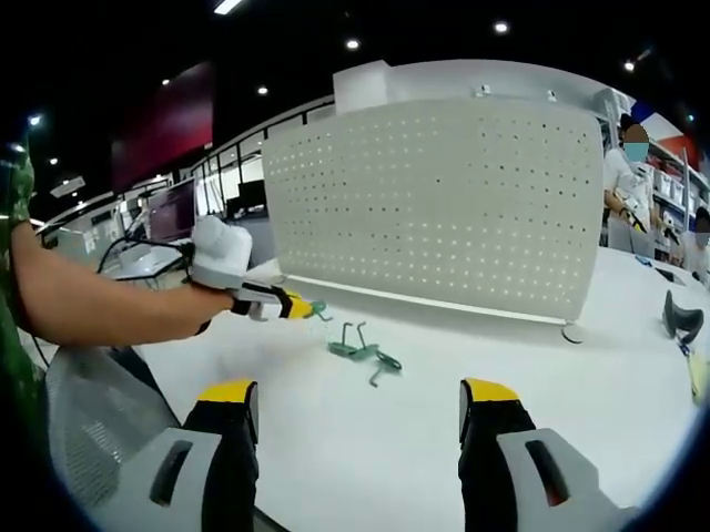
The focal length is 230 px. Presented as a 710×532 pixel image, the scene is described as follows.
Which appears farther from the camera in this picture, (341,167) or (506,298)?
(341,167)

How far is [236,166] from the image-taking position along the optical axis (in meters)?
4.301

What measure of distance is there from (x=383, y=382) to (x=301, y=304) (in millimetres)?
155

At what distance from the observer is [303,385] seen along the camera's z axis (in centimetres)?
27.7

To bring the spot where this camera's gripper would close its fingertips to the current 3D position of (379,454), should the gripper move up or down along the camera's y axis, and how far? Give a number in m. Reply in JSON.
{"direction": "down", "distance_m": 0.122}

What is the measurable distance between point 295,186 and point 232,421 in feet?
1.643

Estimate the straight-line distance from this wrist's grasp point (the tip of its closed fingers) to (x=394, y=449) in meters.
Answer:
0.134

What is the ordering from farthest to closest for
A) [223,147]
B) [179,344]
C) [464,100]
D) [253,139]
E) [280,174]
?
[223,147]
[253,139]
[280,174]
[179,344]
[464,100]

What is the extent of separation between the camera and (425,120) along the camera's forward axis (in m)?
0.307

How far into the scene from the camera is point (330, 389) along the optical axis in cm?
26.9

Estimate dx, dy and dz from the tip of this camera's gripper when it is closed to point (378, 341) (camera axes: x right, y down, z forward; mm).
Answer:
(20, 49, 224)

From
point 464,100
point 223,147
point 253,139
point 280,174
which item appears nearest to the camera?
point 464,100

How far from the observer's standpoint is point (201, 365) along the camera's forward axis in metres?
0.305

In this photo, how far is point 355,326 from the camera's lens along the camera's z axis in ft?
1.292

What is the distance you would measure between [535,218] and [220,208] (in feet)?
18.858

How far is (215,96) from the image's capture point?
462mm

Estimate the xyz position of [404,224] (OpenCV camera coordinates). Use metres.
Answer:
(0.080, -0.088, 0.402)

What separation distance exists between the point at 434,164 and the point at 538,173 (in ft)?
0.565

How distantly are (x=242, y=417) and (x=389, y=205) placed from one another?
1.271 feet

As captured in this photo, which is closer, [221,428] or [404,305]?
[221,428]

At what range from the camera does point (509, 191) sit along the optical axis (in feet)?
0.948

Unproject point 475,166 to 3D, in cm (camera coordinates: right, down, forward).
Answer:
(17.9, -16.6, 30.2)

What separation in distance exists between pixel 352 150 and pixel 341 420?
16.78 inches

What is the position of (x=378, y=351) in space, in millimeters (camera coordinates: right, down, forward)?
(27, 104, 300)

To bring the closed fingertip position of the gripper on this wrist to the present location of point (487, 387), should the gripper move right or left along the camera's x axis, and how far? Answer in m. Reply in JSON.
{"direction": "right", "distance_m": 0.049}

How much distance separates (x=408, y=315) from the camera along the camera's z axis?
0.409 metres

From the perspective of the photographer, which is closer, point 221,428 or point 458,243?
point 221,428
